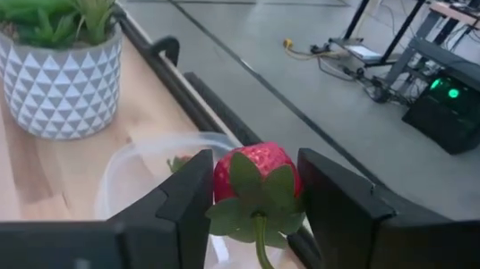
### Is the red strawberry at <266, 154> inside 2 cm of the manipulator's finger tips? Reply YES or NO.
YES

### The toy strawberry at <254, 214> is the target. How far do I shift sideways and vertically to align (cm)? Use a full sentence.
Getting the TCP in line with the toy strawberry at <254, 214> takes 0.2 cm to the left and 1.1 cm down.

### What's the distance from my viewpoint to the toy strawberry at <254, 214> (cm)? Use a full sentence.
From the viewpoint of this photo, the toy strawberry at <254, 214> is 9.7 cm away.

